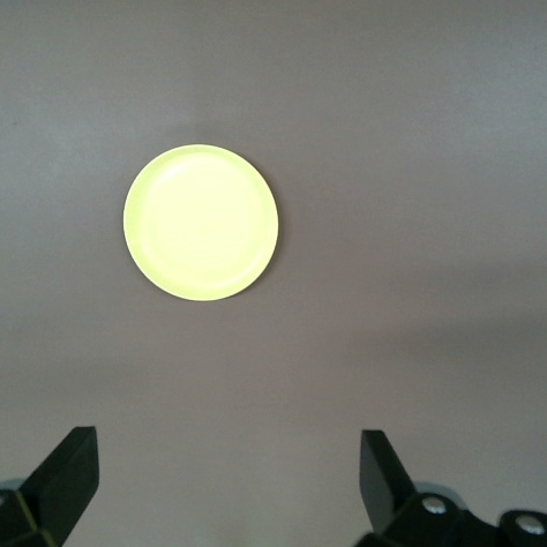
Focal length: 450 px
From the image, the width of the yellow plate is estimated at 0.185 m.
